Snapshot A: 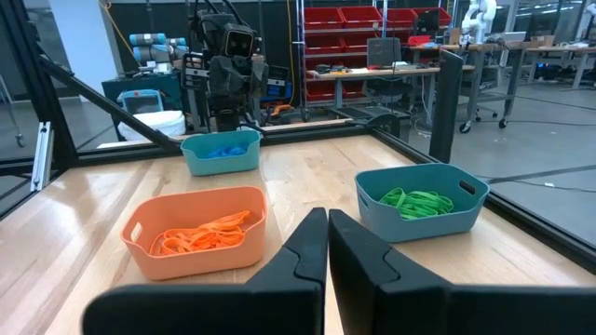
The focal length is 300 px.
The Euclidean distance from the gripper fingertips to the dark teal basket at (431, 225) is 29.3 cm.
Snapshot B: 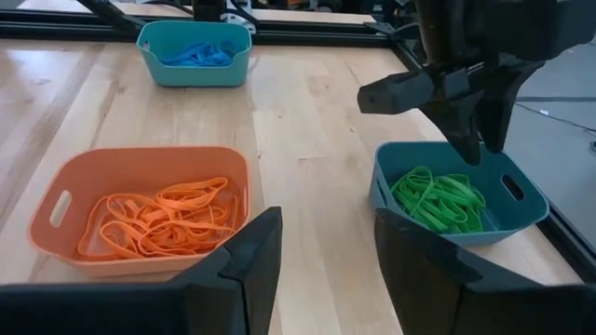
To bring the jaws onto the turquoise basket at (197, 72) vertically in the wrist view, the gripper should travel 3.3 cm up.
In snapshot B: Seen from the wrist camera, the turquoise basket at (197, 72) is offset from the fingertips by 15.7 cm to the left.
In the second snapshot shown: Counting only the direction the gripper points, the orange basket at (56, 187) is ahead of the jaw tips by 11.9 cm.
